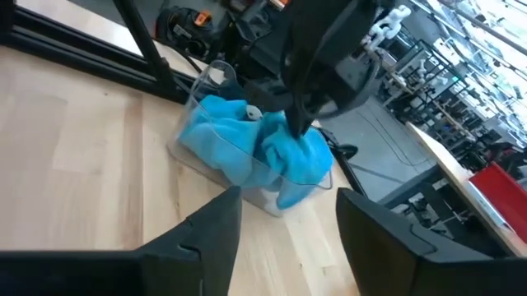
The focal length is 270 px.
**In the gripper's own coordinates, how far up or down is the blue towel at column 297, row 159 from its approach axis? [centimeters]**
Down by 9.7 centimetres.

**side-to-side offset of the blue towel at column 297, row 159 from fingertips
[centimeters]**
Right by 3.6 centimetres.

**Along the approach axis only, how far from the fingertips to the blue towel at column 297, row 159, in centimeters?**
About 26.9 centimetres.

